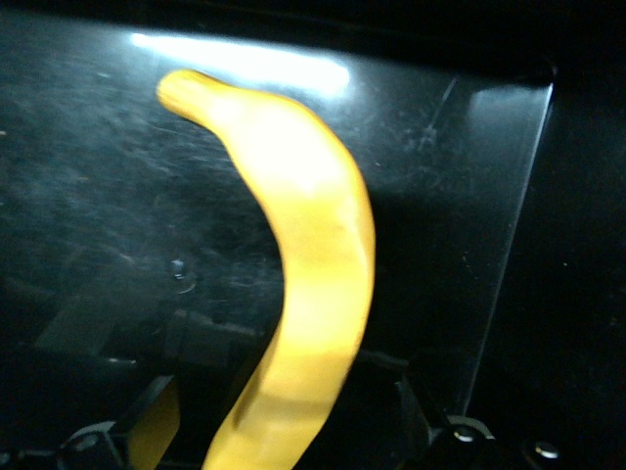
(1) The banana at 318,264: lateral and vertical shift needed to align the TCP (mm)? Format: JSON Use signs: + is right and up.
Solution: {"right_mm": 11, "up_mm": 56}
